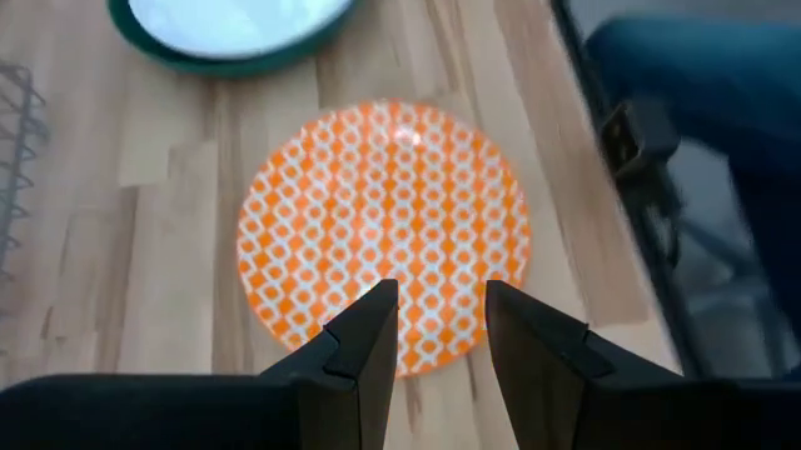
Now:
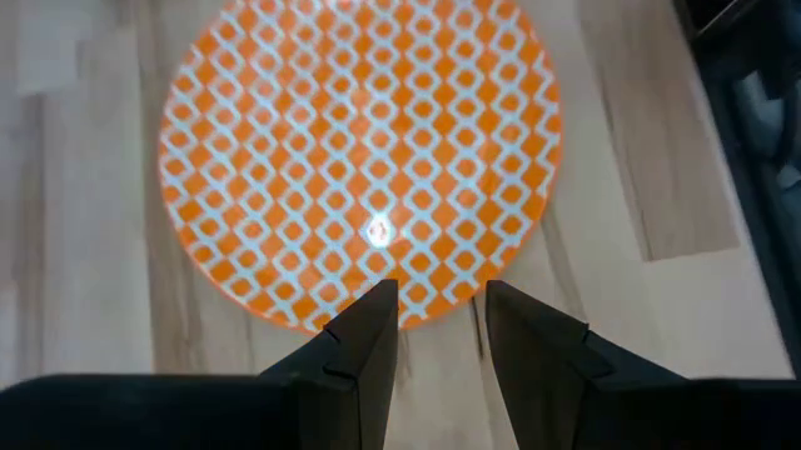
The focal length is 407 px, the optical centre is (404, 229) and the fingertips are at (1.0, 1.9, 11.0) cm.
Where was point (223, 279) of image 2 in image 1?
[282, 332]
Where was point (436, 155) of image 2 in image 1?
[442, 247]
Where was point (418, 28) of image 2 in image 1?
[430, 159]
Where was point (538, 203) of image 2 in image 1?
[515, 283]
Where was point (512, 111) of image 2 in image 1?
[496, 220]
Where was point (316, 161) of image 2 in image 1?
[353, 248]
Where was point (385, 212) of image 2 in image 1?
[404, 287]
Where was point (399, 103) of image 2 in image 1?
[416, 209]
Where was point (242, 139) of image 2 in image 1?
[297, 229]
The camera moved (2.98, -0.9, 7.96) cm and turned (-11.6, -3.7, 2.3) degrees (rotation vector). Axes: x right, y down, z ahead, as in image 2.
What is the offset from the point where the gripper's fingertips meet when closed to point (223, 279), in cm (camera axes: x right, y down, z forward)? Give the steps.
In image 1: (282, 332)
Lens distortion: small
With the camera's turn undone = (282, 332) rotated by (11.6, 3.7, -2.3) degrees = (316, 251)
Shift in x = 316 - 223 = 93 px
Pixels from centre = 316 - 404 = -88 px
Depth = (focal length * move right - pixels from centre * move ahead) / shift = (407 * 2.98 - (-88) * 7.96) / 93 = (1212.86 - (-700.48)) / 93 = 1913.34 / 93 = 20.6 cm
Right of the camera = (x - centre x) * depth / focal length = (223 - 404) * 20.6 / 407 = -9.2 cm
Down from the camera = (y - centre y) * depth / focal length = (279 - 229) * 20.6 / 407 = 2.5 cm
From the fingertips = (right, down, depth) - fingertips = (-9.2, 2.5, 20.6) - (1.0, 1.9, 11.0) = (-10.2, 0.6, 9.6) cm
Would closing now pinch that exact spot? no
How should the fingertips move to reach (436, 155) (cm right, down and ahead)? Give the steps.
In image 1: (442, 247)
Lens distortion: small
With the camera's turn undone = (442, 247) rotated by (11.6, 3.7, -2.3) degrees = (468, 162)
Shift in x = 468 - 436 = 32 px
Pixels from centre = 468 - 404 = 64 px
Depth = (focal length * move right - pixels from centre * move ahead) / shift = (407 * 2.98 - 64 * 7.96) / 32 = (1212.86 - 509.44) / 32 = 703.42 / 32 = 22.0 cm
Right of the camera = (x - centre x) * depth / focal length = (436 - 404) * 22.0 / 407 = 1.7 cm
Down from the camera = (y - centre y) * depth / focal length = (155 - 229) * 22.0 / 407 = -4.0 cm
From the fingertips = (right, down, depth) - fingertips = (1.7, -4.0, 22.0) - (1.0, 1.9, 11.0) = (0.7, -5.9, 11.0) cm
Would closing now pinch that exact spot? no
